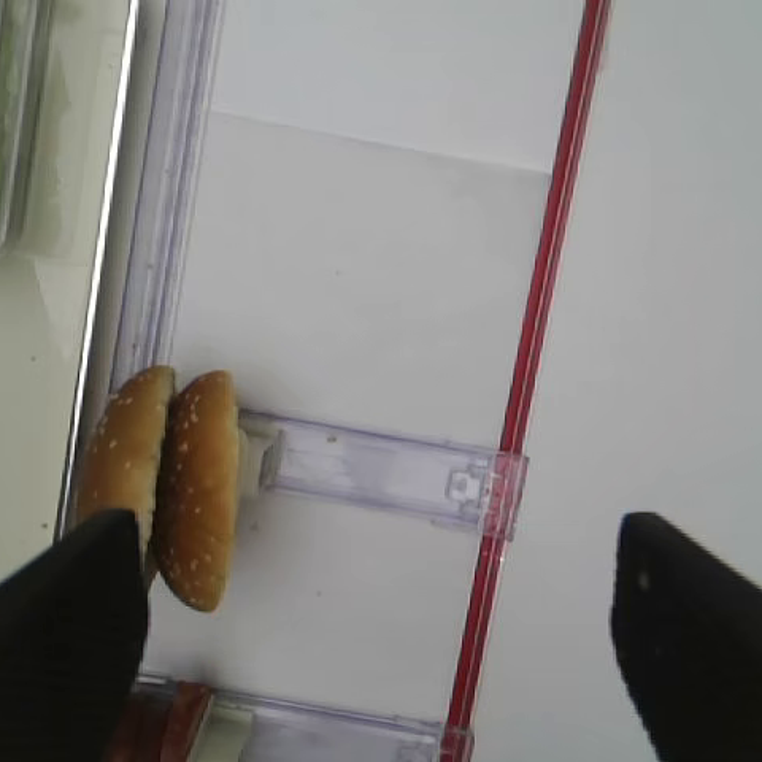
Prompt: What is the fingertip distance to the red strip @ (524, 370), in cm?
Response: That's about 23.7 cm.

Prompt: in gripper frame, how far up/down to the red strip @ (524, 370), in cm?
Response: You'd move 5.9 cm down.

